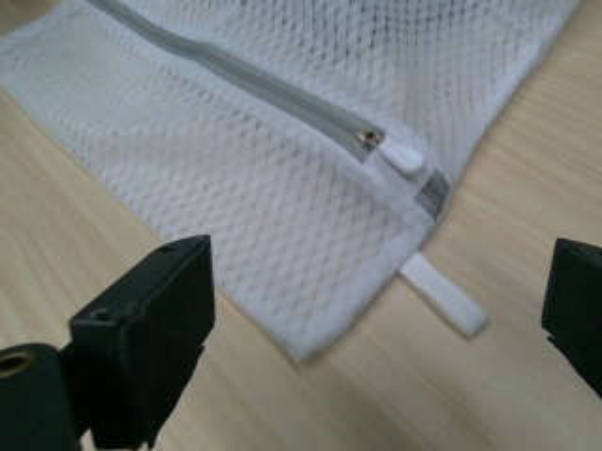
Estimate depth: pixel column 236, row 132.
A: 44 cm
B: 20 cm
B: 20 cm
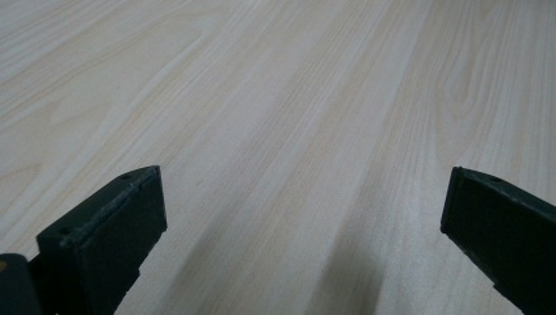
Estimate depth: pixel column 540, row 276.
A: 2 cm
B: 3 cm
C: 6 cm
C: 6 cm
